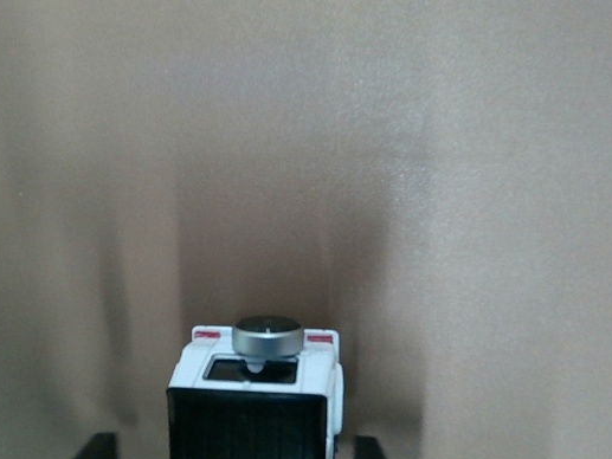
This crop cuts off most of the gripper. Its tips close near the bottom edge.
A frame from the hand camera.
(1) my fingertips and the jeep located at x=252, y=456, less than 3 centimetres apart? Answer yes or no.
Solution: no
